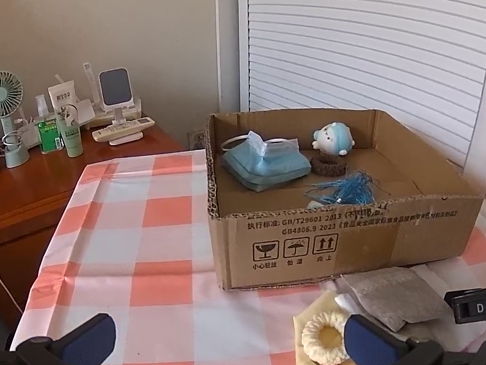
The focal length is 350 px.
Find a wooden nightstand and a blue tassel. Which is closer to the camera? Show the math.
Wooden nightstand: pixel (46, 194), depth ~ 55.3 cm
Blue tassel: pixel (347, 189), depth ~ 34.8 cm
Comparison: 34.8 < 55.3
Answer: blue tassel
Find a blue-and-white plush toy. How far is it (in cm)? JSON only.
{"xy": [333, 137], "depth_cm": 43.4}
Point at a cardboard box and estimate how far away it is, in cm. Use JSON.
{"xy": [347, 242], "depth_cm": 27.4}
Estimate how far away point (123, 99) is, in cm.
68.6
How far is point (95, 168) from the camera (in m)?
0.49
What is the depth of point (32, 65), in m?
0.72
